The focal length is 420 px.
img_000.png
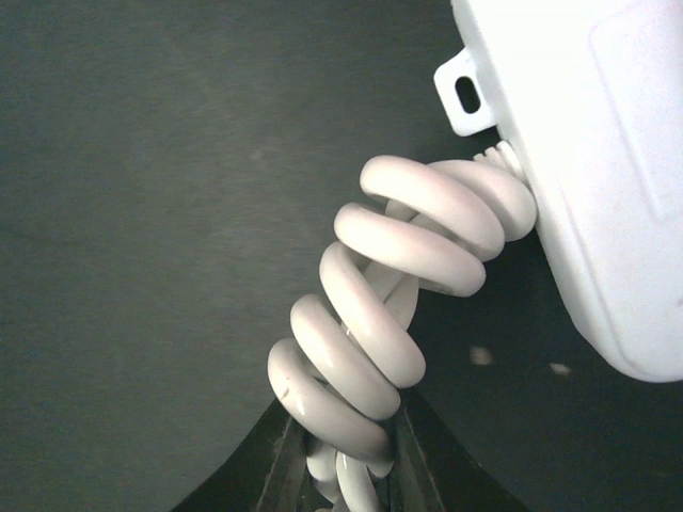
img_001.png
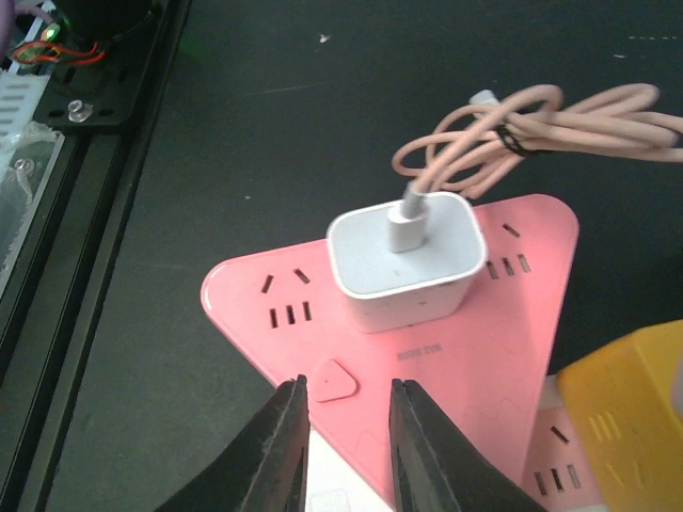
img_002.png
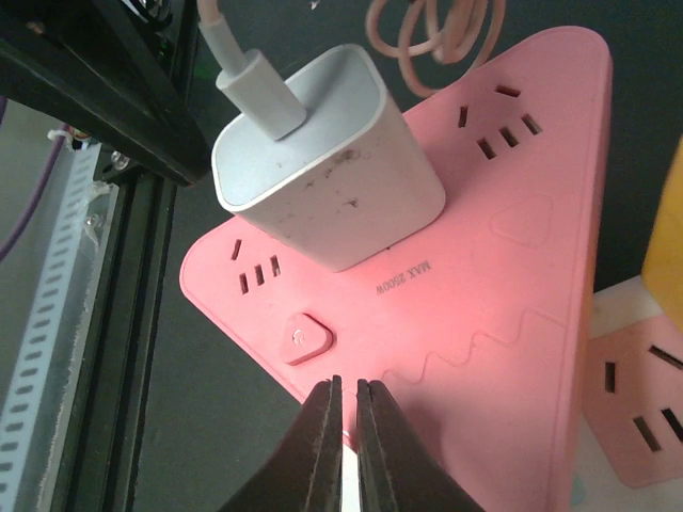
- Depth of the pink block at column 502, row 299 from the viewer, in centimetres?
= 9.7
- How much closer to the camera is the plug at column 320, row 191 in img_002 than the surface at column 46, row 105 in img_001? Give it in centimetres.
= 19.2
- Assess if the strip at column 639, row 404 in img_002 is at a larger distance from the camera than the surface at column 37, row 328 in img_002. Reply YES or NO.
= NO.
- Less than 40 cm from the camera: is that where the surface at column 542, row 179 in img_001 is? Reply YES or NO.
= YES.
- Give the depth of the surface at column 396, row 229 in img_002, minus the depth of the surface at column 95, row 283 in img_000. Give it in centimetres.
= -2.1
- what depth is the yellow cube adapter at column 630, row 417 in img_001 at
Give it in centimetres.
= 12.2
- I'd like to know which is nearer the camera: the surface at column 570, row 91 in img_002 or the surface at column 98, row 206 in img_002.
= surface at column 570, row 91 in img_002
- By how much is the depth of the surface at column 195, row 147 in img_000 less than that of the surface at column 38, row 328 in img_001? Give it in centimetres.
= 11.2
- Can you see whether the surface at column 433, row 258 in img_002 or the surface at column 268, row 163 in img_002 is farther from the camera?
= surface at column 433, row 258 in img_002
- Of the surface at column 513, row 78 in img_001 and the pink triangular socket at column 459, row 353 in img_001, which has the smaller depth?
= pink triangular socket at column 459, row 353 in img_001
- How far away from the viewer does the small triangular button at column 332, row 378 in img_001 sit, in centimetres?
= 14.1
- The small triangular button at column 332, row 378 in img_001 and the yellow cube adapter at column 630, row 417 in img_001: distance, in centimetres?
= 9.0
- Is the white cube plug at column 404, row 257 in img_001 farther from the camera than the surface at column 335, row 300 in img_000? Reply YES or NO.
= YES.
